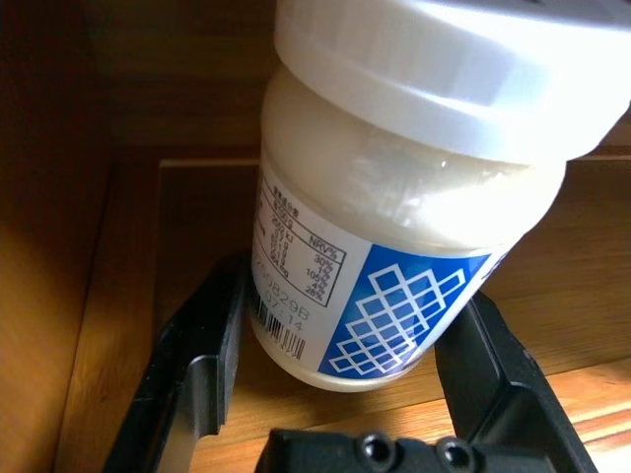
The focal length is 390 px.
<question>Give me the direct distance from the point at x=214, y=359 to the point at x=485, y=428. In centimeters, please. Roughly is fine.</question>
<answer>6 centimeters.</answer>
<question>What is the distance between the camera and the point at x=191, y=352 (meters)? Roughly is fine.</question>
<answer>0.07 meters.</answer>
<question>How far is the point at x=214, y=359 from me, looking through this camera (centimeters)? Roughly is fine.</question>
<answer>7 centimeters.</answer>
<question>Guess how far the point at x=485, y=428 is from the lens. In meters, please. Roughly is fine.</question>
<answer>0.08 meters.</answer>
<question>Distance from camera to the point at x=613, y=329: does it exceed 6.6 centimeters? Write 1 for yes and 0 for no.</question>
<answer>1</answer>
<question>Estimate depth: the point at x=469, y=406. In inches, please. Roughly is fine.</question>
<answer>3 inches.</answer>
